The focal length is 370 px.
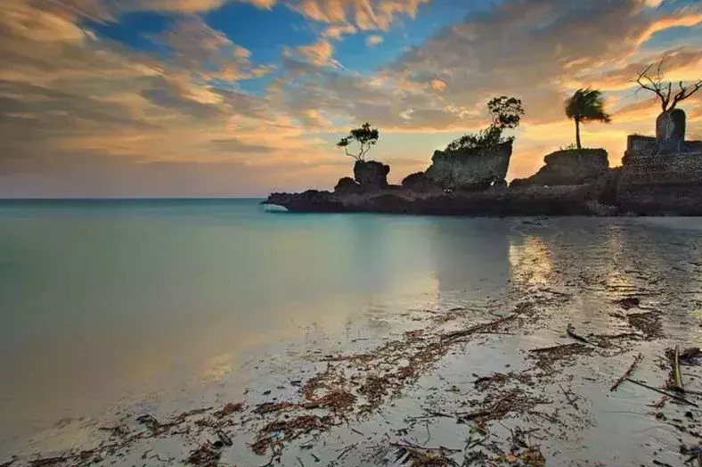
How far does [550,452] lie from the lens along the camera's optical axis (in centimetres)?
245

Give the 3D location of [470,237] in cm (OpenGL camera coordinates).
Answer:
(605, -19, -1773)

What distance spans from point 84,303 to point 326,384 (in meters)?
6.89

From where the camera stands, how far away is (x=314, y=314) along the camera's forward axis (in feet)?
21.5

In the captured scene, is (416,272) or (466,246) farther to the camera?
(466,246)

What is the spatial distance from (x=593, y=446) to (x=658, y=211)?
32.7 metres

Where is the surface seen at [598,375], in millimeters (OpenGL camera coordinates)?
(2451, -1404, -3410)

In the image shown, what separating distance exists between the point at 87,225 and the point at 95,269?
26.7m

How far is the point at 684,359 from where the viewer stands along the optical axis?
3.60 m

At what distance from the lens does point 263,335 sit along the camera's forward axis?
222 inches

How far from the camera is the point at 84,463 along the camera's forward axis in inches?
117

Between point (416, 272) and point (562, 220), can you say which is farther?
point (562, 220)

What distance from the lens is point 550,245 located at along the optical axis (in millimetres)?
13640

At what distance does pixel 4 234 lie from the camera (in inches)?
1037

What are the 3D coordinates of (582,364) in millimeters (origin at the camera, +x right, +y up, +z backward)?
(2475, -1391, -3696)

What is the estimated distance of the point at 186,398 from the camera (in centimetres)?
383

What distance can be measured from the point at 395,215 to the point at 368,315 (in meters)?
38.2

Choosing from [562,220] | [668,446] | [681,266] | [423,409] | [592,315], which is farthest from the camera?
[562,220]

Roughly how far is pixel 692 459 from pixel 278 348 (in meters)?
4.23

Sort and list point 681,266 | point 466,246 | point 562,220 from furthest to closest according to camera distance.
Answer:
point 562,220
point 466,246
point 681,266

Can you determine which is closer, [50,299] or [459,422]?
[459,422]

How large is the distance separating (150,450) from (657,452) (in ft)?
12.1

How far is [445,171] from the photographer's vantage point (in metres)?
42.5
